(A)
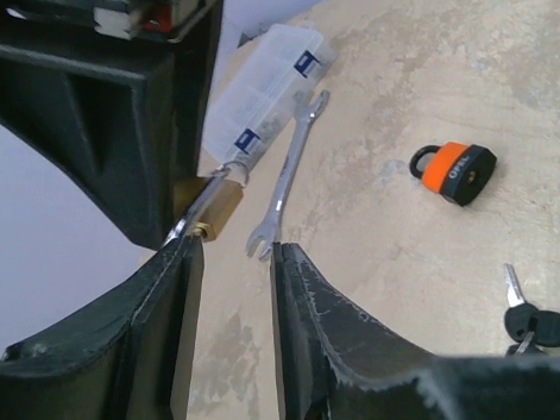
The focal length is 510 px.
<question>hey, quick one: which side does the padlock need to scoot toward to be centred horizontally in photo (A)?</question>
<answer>Left</answer>
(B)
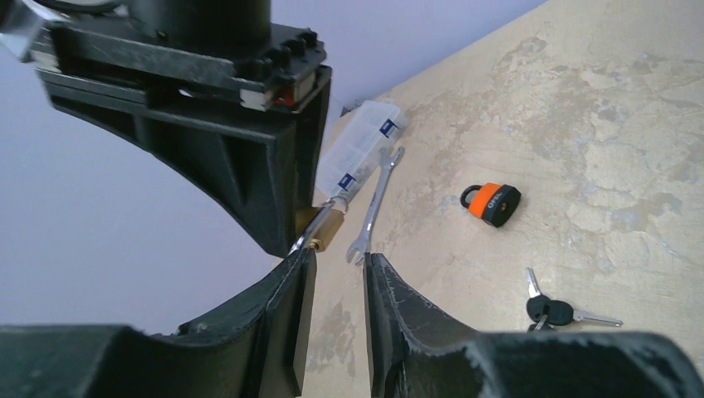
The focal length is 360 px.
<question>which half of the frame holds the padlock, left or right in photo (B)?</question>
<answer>Right</answer>
